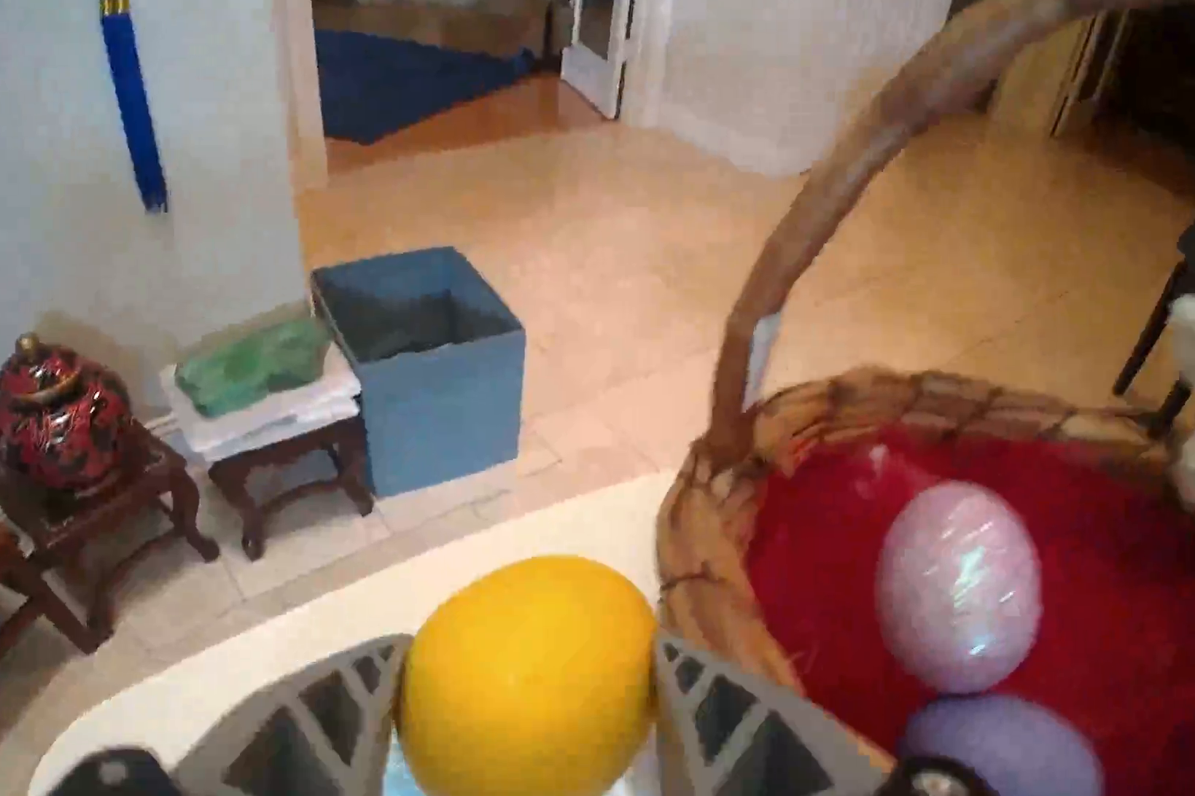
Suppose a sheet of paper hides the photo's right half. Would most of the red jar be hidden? no
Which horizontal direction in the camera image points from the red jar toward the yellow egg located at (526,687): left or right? right
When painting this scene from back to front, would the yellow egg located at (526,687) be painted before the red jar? no
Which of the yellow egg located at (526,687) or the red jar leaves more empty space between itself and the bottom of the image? the red jar
